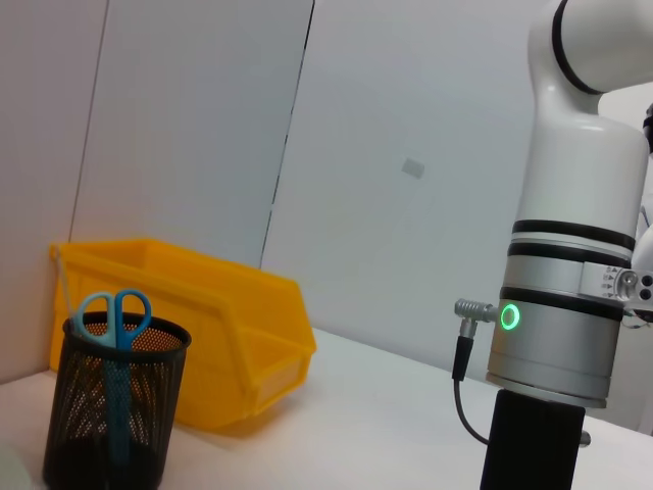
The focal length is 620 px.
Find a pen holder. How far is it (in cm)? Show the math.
Location: (114, 403)
Edge pixels: (54, 396), (173, 413)
Size in pixels = sqrt((173 - 54)^2 + (413 - 396)^2) = 120 px
True size ≈ 7.3 cm
Distance = focal length * true size / size in pixels = 620 * 7.3 / 120 = 37.7 cm
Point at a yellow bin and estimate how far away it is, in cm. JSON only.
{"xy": [257, 319], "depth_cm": 61.8}
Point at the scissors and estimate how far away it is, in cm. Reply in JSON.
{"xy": [116, 337], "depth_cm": 43.6}
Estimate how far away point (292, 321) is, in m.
0.605
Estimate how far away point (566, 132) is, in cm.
31.6
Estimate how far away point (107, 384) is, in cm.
37.7
